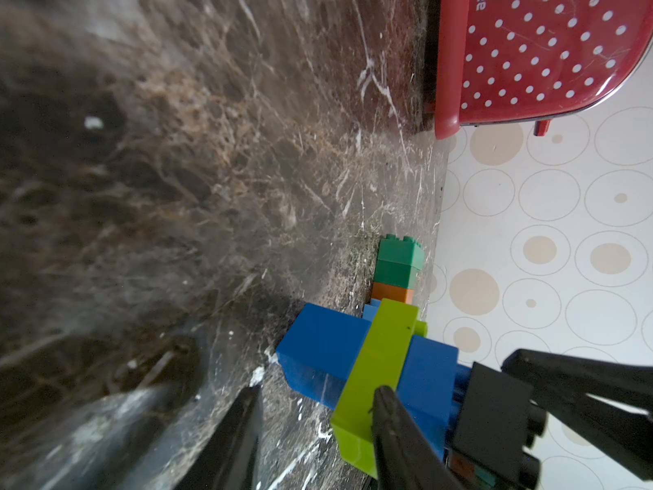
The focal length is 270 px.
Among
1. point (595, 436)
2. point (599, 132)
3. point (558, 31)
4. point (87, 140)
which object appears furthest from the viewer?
point (599, 132)

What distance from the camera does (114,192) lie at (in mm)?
65

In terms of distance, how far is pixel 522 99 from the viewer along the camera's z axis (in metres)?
0.31

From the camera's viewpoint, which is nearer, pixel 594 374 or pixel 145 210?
pixel 145 210

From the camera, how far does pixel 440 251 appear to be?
71.5 cm

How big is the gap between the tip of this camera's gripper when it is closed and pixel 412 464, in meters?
0.04

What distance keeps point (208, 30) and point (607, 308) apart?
31.68 inches

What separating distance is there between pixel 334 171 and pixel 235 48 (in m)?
0.08

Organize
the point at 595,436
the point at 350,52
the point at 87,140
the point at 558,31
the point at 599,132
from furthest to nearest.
the point at 599,132
the point at 558,31
the point at 350,52
the point at 595,436
the point at 87,140

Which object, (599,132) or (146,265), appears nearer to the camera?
(146,265)

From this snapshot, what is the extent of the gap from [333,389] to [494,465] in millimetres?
62

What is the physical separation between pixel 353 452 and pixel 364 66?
201 millimetres

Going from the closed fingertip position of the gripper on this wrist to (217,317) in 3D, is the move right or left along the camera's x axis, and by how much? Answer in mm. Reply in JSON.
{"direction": "left", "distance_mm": 36}

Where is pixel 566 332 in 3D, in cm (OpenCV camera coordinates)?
(51.2, 17.6, 60.8)

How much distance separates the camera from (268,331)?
4.98 inches

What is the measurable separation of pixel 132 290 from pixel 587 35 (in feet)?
1.32

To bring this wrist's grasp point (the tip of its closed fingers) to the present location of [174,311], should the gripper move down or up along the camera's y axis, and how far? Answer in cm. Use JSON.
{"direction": "up", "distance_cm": 3.1}

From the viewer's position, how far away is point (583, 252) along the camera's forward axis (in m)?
0.60

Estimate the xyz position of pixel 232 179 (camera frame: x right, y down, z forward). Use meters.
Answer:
(-0.034, -0.022, 0.096)

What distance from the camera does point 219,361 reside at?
0.10 metres

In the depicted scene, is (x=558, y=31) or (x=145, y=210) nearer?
(x=145, y=210)

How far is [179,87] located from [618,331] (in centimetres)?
82.5

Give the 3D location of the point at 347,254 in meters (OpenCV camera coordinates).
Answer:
(0.014, 0.006, 0.197)

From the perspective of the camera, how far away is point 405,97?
0.27 metres

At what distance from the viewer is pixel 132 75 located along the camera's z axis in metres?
0.07

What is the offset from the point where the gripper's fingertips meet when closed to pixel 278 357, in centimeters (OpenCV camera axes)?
(-2.0, 0.2, 4.0)

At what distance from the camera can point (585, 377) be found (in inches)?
4.19
